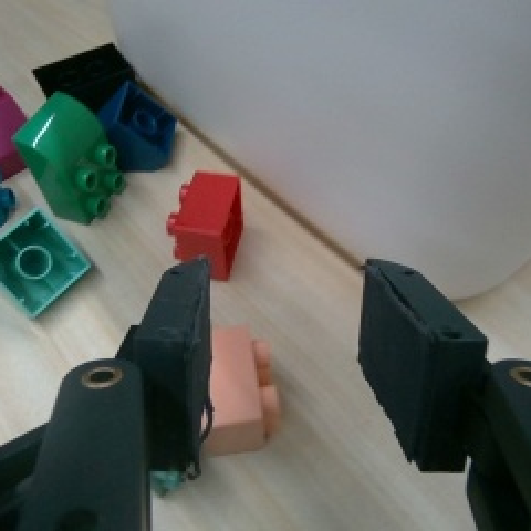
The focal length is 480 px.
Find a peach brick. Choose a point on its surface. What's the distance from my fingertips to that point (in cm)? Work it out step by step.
Where the fingertips would meet: pixel (282, 293), depth: about 11.2 cm
Peach brick: pixel (240, 388), depth: about 14.2 cm
Forward = object depth - fingertip depth = 14.2 - 11.2 = 3.0 cm
Right of the fingertips: about -1.0 cm
Down from the fingertips: about 3.0 cm
Total distance = sqrt(forward^2 + right^2 + down^2) = sqrt(3.0^2 + (-1.0)^2 + 3.0^2) = 4.4 cm
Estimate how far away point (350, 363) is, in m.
0.179
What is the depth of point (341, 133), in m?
0.160
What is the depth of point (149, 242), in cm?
21.7
